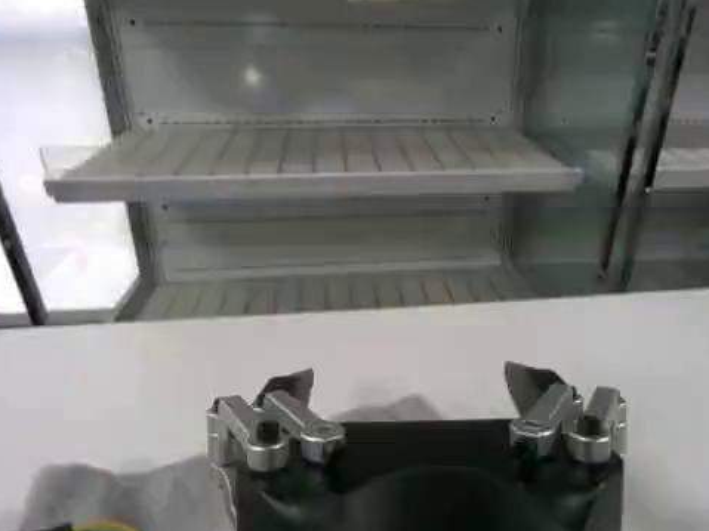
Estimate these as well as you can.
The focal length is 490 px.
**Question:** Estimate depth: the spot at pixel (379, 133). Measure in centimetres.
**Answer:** I'd estimate 108.0 cm.

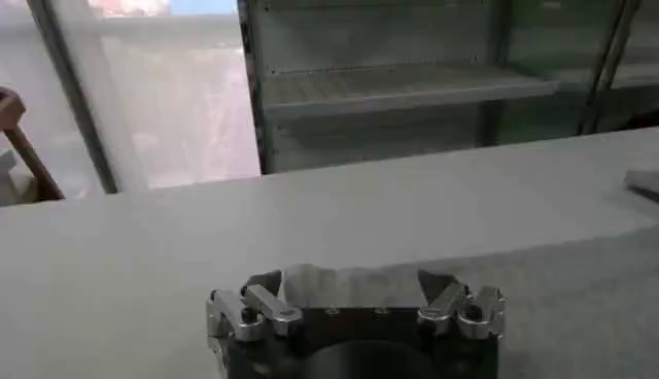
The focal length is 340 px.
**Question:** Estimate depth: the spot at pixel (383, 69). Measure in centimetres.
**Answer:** I'd estimate 122.8 cm.

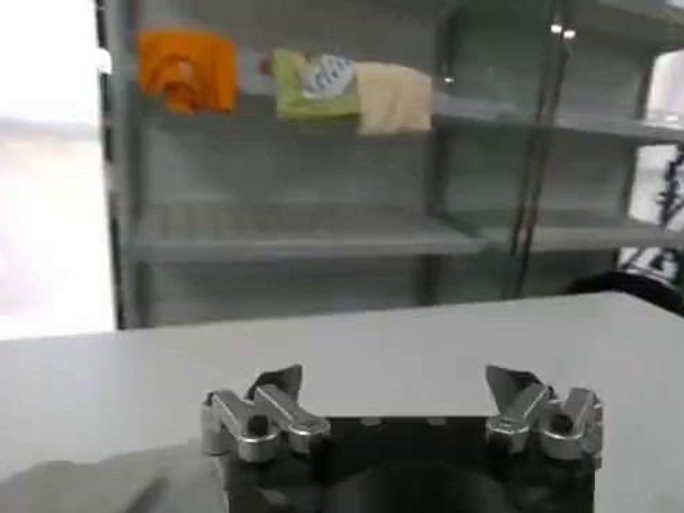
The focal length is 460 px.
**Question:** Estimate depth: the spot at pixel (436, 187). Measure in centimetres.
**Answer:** I'd estimate 156.7 cm.

